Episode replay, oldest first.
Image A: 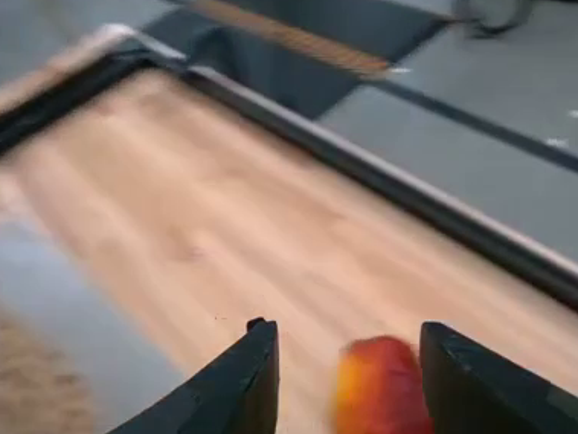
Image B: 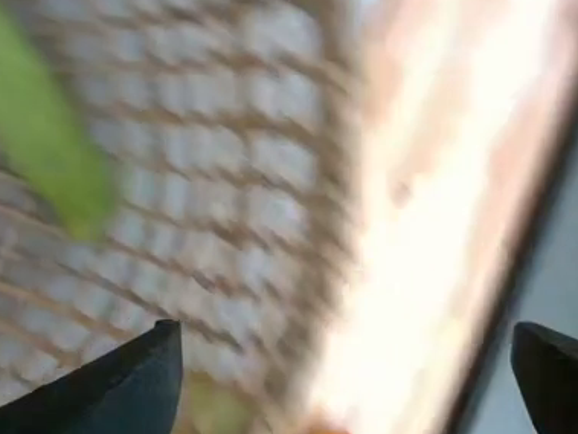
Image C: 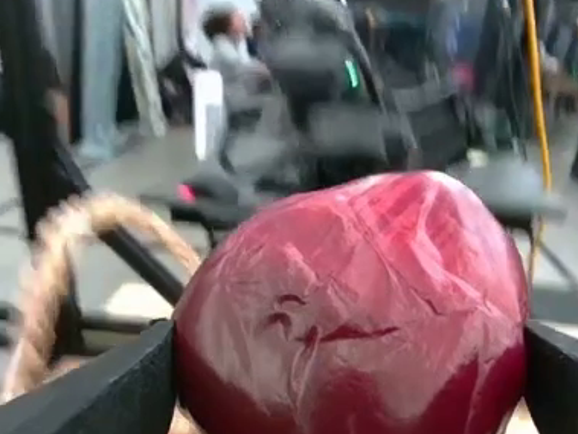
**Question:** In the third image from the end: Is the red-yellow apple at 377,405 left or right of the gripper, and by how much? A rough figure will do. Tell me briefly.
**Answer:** 3 centimeters right or so.

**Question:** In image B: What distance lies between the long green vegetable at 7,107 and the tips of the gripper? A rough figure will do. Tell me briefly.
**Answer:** Roughly 22 centimeters.

